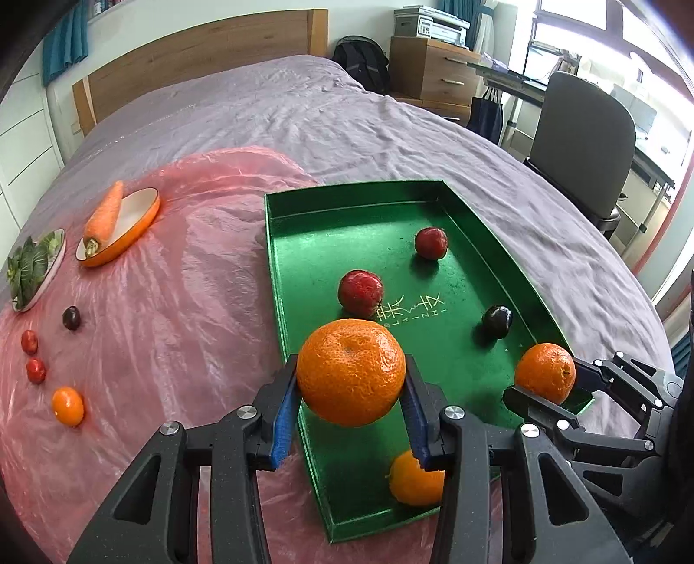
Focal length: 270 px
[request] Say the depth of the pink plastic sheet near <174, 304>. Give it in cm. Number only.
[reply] 19.6
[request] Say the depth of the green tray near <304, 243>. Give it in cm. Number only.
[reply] 26.0
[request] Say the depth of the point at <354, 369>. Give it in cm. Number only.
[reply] 9.2
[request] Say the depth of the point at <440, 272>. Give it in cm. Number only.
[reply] 24.5
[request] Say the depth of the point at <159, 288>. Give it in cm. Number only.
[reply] 20.9
